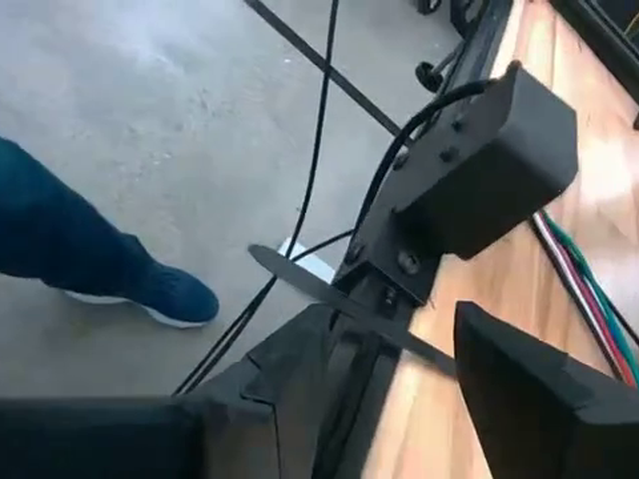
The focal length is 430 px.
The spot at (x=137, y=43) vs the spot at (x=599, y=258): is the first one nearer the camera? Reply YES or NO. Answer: NO
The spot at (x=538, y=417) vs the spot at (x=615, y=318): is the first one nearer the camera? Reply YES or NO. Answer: YES
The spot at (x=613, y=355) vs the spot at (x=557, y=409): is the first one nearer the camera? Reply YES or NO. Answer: NO
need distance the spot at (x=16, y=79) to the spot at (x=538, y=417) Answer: 113.2cm
